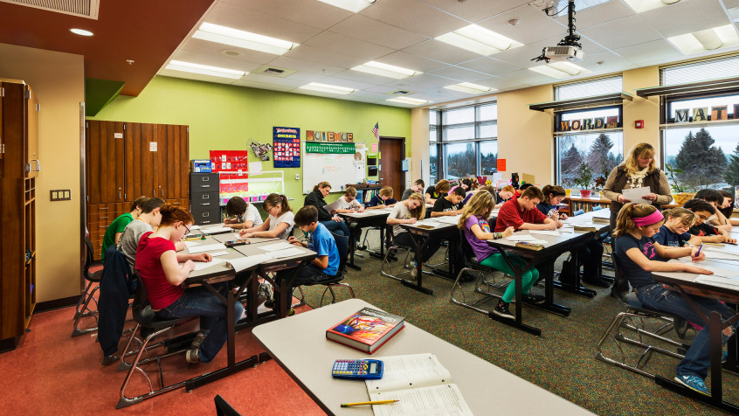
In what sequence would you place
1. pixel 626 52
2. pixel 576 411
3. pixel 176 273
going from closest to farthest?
pixel 576 411, pixel 176 273, pixel 626 52

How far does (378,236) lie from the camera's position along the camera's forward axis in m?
7.57

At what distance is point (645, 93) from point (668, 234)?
3.89m

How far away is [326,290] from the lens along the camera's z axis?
421cm

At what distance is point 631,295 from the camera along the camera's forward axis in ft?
9.00

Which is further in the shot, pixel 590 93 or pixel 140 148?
pixel 590 93

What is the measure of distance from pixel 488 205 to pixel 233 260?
2.47 m

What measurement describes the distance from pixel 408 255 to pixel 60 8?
4326 mm

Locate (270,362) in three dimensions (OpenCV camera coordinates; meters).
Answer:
(-0.73, 1.13, 2.77)

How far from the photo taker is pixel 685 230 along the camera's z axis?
303cm

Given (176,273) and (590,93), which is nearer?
(176,273)

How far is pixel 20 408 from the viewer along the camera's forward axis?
7.36 ft

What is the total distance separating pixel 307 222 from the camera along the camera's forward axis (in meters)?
3.26

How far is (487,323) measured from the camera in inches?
135

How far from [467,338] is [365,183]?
668 cm

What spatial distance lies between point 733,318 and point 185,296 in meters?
3.34

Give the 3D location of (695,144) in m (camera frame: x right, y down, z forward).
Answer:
(5.31, -1.03, 6.23)

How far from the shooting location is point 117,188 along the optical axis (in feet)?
18.8

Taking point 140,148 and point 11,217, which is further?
point 140,148

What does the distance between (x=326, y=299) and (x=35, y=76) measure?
12.0ft

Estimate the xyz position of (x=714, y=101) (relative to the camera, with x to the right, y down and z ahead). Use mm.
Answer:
(5364, -1650, 5958)

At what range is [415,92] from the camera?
835 cm

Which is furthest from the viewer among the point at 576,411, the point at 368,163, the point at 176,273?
the point at 368,163
